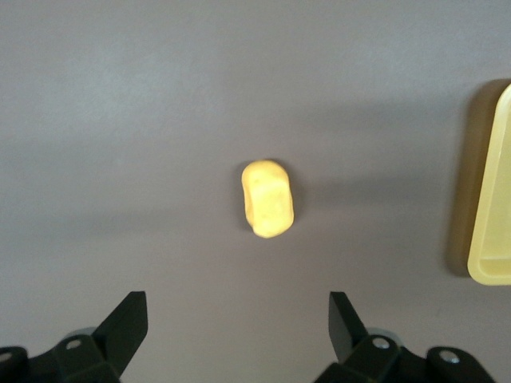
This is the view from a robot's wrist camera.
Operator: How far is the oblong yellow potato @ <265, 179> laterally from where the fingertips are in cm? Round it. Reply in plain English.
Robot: 2 cm to the right or so.
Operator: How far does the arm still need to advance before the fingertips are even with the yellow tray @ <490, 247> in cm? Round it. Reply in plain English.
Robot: 25 cm ahead.
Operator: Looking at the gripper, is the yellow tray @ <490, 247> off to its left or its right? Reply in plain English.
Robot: Should be right.
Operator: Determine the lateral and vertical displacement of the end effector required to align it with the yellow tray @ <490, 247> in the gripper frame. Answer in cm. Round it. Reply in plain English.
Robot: Go 32 cm to the right and 3 cm down.
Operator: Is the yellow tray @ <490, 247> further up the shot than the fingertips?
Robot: Yes.
